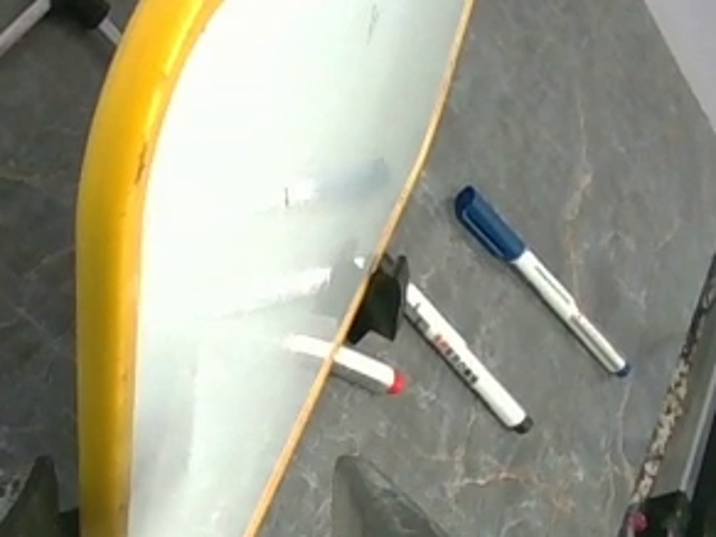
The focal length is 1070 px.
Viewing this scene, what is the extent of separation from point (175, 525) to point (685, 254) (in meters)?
0.57

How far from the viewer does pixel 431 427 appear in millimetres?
426

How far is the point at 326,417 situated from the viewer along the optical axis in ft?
1.23

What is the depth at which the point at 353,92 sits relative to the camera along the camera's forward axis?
210mm

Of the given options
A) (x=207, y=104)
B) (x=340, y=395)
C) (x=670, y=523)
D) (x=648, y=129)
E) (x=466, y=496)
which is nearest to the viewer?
(x=207, y=104)

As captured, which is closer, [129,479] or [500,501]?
[129,479]

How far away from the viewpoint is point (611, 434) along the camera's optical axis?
0.54m

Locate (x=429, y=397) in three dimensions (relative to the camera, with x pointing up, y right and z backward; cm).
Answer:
(-5.2, 2.7, -43.1)

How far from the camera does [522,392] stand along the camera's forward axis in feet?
1.60

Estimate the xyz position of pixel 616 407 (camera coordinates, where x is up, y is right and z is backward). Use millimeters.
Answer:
(-71, 128, -556)

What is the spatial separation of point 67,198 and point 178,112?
0.726 ft

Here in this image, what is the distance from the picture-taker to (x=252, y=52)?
12.9 centimetres

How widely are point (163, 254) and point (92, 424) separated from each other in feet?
0.08

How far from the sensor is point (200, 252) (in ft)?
0.44

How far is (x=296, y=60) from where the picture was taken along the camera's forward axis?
0.502 feet

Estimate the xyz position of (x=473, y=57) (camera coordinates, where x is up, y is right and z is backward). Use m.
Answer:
(0.106, 0.056, -0.564)

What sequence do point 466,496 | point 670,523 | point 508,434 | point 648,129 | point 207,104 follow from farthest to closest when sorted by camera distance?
point 648,129 → point 670,523 → point 508,434 → point 466,496 → point 207,104

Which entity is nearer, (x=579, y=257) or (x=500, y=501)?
(x=500, y=501)

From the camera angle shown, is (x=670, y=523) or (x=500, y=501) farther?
(x=670, y=523)

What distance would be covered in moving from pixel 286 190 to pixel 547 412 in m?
0.35

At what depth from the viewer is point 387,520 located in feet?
0.39

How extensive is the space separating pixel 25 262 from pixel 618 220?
1.378 ft
